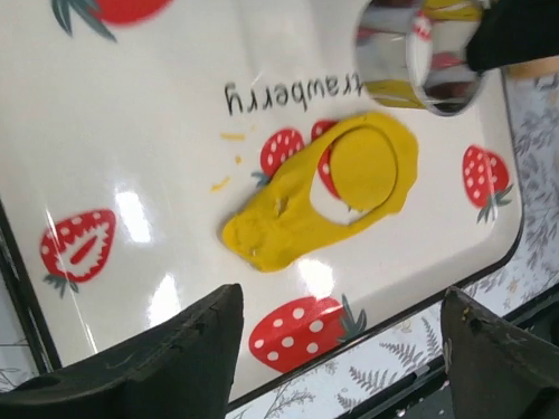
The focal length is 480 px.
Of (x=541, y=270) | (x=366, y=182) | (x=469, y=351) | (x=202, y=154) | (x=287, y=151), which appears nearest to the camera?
(x=469, y=351)

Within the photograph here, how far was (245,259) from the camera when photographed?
27.9 centimetres

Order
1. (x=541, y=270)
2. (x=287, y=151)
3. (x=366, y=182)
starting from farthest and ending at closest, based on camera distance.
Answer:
(x=541, y=270)
(x=366, y=182)
(x=287, y=151)

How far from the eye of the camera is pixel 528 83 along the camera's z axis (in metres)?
0.409

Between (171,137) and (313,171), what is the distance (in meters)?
0.087

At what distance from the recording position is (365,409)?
1.077ft

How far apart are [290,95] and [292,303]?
5.01 inches

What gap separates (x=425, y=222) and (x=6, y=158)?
0.259m

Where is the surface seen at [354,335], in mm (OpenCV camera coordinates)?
(49, 82, 305)

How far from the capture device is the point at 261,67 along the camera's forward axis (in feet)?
0.945

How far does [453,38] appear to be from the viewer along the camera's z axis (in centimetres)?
22.6

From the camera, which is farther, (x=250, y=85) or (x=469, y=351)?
(x=250, y=85)

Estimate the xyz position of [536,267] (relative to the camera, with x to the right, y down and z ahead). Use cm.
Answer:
(23.9, 5.4, 41.8)

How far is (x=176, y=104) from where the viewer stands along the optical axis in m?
0.266

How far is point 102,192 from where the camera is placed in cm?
24.9

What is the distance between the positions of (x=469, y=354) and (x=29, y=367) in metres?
0.212

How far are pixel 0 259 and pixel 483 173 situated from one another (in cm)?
32.9

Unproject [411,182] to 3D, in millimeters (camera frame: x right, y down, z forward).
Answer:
(95, -19, 337)

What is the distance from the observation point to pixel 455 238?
36.2 cm

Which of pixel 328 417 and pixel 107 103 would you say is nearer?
pixel 107 103

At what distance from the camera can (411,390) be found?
0.348 metres

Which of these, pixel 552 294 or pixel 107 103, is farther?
pixel 552 294

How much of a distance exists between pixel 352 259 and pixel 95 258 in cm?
15.6
